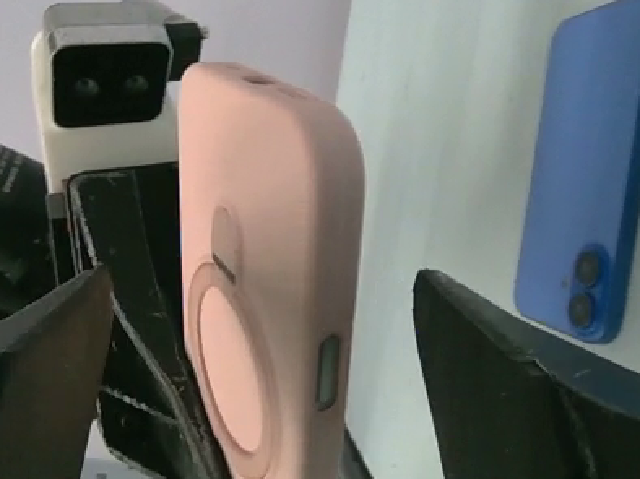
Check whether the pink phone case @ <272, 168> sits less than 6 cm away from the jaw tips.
Yes

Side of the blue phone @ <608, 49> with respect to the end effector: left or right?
Pretty sure it's right.

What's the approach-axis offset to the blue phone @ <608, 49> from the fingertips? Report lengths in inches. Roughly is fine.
Approximately 6 in.

